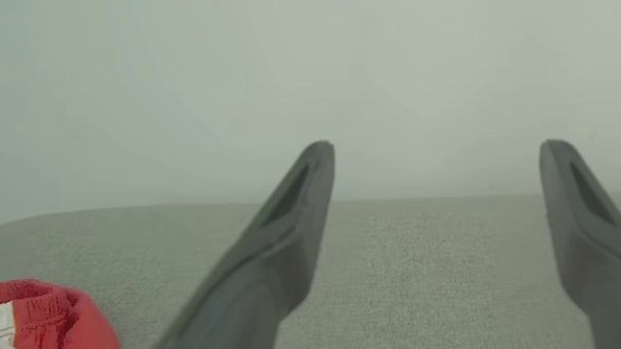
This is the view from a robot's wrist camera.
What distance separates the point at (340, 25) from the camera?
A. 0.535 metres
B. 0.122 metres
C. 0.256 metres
A.
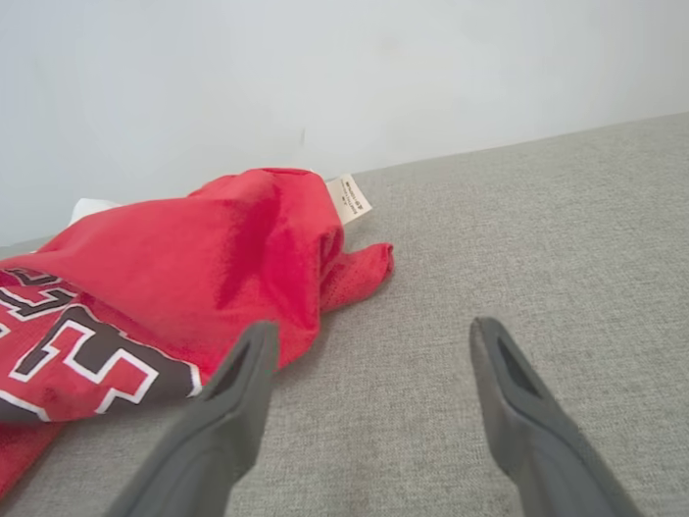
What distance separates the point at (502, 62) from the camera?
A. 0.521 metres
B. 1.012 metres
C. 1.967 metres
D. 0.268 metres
A.
